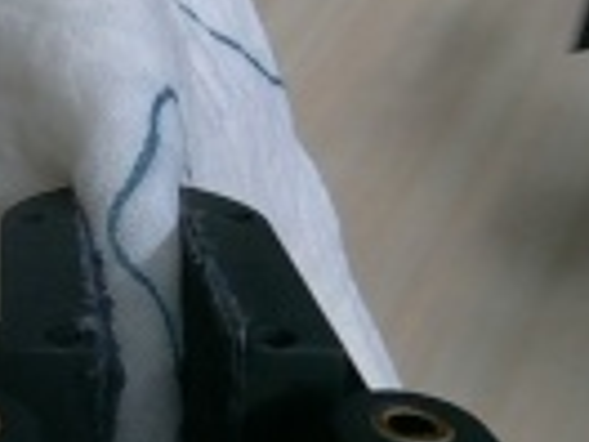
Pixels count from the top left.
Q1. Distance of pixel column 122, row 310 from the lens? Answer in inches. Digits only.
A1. 3.6

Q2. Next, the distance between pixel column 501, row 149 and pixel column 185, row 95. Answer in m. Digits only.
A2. 0.218

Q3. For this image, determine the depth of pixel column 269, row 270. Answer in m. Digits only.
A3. 0.089

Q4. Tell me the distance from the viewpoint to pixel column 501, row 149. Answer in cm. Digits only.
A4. 31.3

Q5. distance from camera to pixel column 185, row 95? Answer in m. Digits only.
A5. 0.108

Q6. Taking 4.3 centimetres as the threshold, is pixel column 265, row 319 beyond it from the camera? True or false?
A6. true

